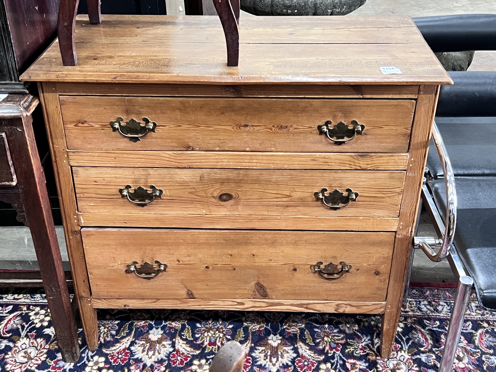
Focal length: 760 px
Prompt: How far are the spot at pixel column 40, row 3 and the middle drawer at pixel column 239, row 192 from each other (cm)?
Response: I'd say 69.7 centimetres.

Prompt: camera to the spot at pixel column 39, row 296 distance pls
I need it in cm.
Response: Looks like 240.4 centimetres.

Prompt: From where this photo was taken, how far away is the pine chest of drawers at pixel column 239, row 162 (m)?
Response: It's about 1.880 metres away.

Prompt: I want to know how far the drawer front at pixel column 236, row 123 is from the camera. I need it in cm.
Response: Depth: 183.2 centimetres.

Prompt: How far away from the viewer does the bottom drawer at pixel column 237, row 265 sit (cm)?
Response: 204.1 centimetres or so.

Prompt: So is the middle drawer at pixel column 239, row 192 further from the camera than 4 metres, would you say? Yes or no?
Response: no

